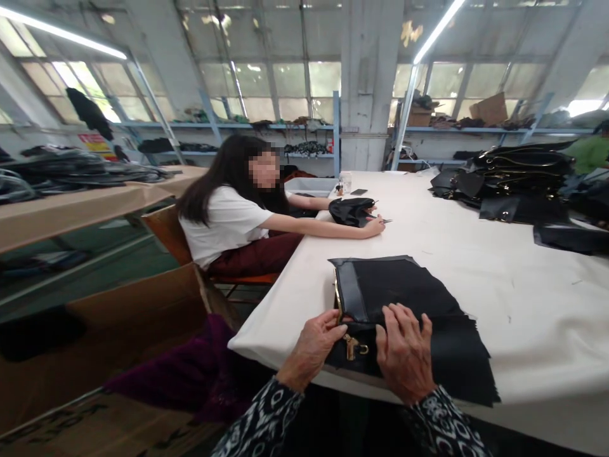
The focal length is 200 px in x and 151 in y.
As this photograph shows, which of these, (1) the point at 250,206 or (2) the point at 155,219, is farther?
(2) the point at 155,219

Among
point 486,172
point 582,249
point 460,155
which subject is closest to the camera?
point 582,249

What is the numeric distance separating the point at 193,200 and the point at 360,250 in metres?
0.609

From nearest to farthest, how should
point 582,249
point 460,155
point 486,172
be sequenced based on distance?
1. point 582,249
2. point 486,172
3. point 460,155

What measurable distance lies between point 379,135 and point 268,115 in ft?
6.359

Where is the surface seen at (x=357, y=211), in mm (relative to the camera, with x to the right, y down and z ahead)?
(220, -97, 798)

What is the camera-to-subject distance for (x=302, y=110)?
346.5 cm

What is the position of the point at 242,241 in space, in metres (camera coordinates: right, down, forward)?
(-0.247, 0.071, 0.892)

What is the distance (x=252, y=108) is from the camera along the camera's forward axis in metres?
3.665

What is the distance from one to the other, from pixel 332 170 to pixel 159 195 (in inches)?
96.83

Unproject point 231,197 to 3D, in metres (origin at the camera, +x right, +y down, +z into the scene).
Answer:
(-0.239, -0.139, 0.747)

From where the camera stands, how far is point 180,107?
11.905 feet

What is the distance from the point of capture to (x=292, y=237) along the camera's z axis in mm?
897

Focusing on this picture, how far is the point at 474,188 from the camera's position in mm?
867

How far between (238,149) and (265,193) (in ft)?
0.682

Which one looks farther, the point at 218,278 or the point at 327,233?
the point at 218,278

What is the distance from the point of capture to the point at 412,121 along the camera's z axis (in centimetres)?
265.8

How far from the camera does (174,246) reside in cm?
99.4

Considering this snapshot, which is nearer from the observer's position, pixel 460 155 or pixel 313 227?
pixel 313 227

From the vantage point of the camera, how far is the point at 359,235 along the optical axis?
664mm

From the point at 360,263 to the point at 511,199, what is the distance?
3.078ft

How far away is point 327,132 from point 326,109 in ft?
1.490

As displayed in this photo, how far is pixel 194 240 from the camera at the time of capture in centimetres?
96.2
